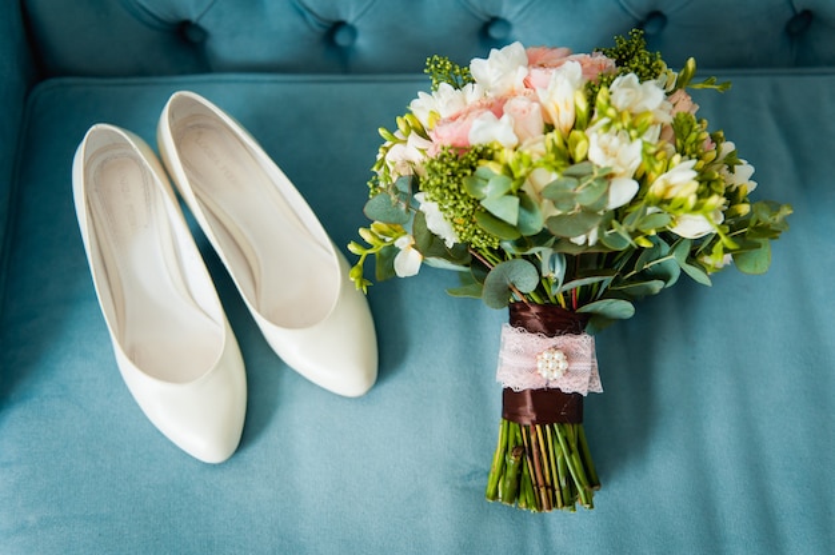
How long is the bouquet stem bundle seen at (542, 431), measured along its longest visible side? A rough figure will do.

5 inches

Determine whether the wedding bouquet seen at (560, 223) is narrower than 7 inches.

no

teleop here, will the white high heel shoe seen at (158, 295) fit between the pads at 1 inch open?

no

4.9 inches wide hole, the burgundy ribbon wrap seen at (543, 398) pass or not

yes

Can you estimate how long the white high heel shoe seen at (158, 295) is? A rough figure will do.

10 inches

